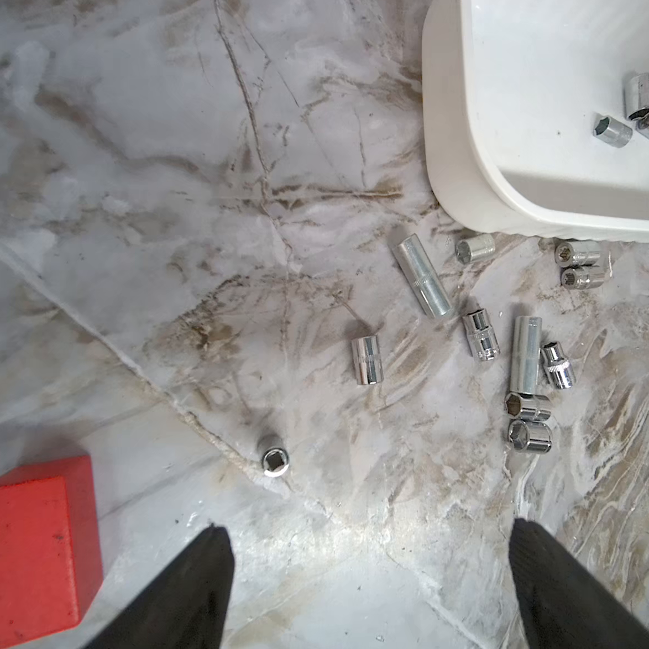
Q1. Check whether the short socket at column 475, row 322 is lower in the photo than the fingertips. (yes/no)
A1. No.

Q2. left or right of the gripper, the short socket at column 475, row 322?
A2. Looks like right.

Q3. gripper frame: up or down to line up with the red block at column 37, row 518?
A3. It's down.

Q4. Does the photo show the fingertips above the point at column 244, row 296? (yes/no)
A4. No.

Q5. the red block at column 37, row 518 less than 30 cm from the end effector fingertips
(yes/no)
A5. yes

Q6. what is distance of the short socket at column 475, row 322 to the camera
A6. It's about 23.1 cm away.

